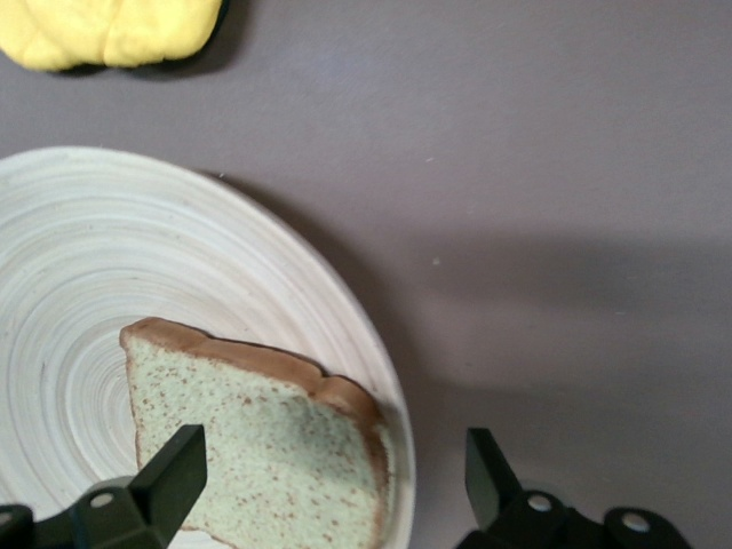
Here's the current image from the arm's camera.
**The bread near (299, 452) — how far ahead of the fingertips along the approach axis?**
2.6 cm or so.

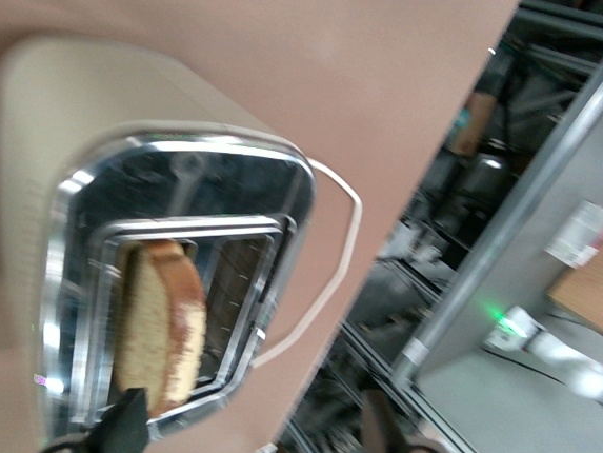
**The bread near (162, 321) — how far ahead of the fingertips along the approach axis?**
3.5 cm or so.

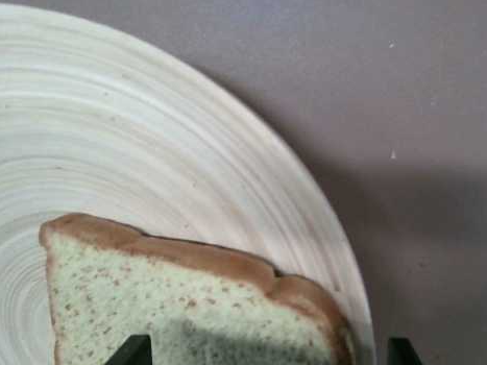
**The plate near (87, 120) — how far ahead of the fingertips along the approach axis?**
1.4 cm or so.

